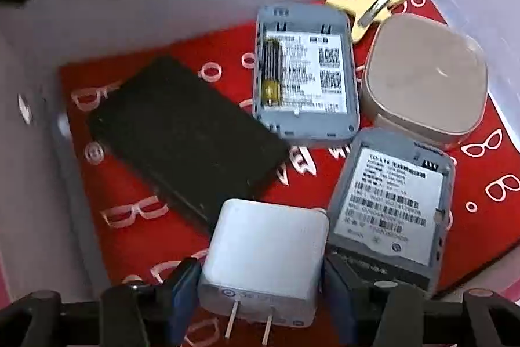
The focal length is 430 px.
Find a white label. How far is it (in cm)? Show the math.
Location: (392, 199)
Endpoints: (347, 191), (434, 221)
Apparent span = √((434 − 347)² + (221 − 191)²) = 92 px
Real span ≈ 4.7 cm
Depth = focal length × real span / apparent span = 430 × 4.7 / 92 = 22.0 cm
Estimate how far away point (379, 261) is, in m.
0.19
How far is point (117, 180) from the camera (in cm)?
21.5
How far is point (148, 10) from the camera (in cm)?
22.3
